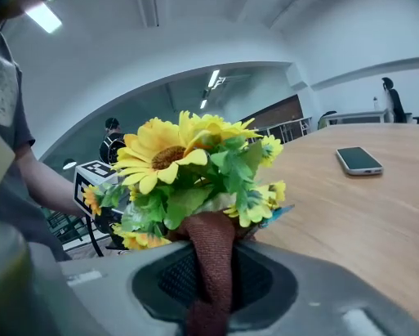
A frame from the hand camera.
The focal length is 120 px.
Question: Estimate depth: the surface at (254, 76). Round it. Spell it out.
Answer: three hundred seventy centimetres

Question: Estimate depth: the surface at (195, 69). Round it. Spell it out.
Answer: one hundred seventy-eight centimetres

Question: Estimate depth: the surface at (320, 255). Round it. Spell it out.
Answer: eight centimetres

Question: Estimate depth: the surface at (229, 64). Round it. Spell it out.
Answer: one hundred eighty-five centimetres

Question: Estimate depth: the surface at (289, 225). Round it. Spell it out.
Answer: fourteen centimetres

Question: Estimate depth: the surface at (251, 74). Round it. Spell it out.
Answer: three hundred seventy-eight centimetres

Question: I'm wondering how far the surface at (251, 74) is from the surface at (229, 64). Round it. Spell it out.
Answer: two hundred seventy-one centimetres

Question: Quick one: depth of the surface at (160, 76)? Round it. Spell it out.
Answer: one hundred sixty-seven centimetres

